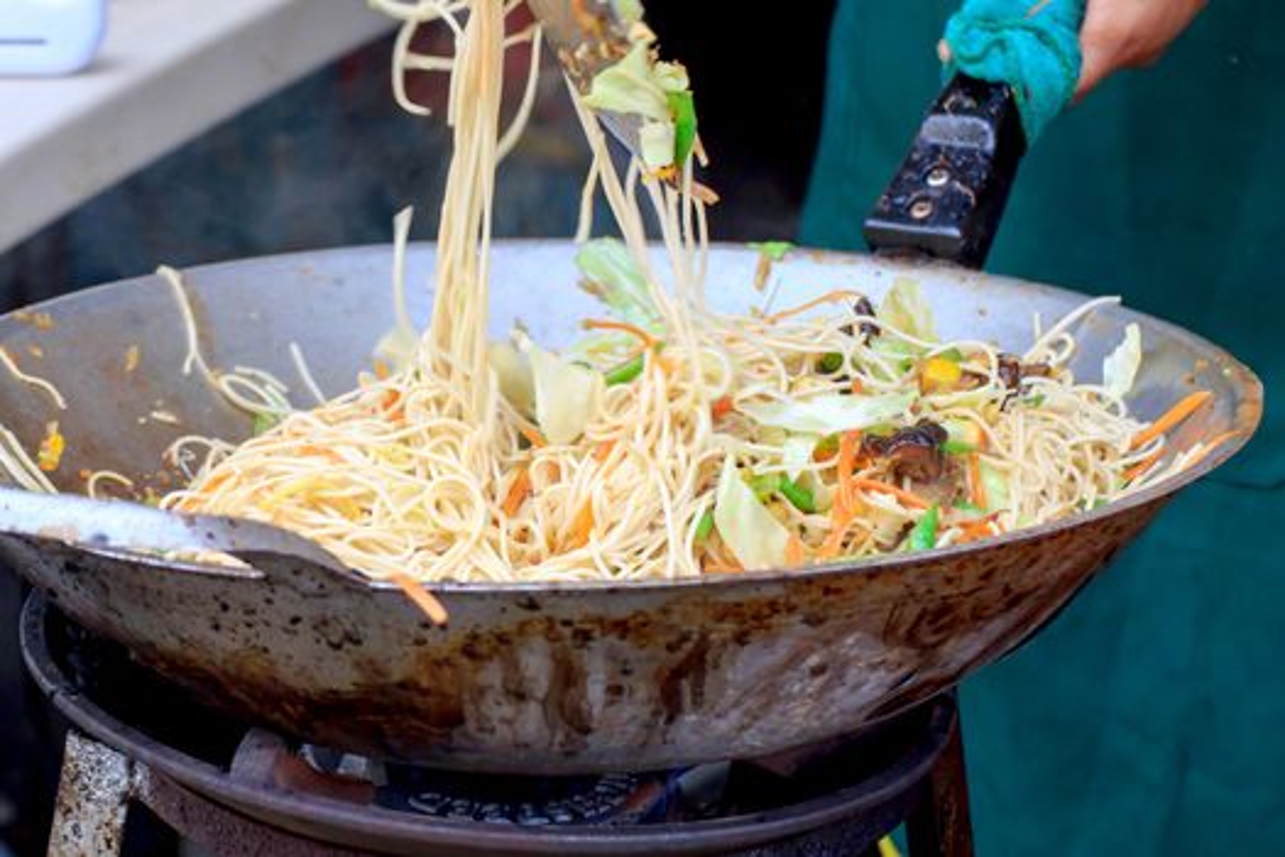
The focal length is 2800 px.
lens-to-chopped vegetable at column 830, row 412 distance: 107.1 cm
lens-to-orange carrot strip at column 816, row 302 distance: 117.3 cm
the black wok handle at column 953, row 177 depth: 110.8 cm
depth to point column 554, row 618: 86.9 cm
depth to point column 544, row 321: 119.7 cm
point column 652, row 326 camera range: 112.7 cm
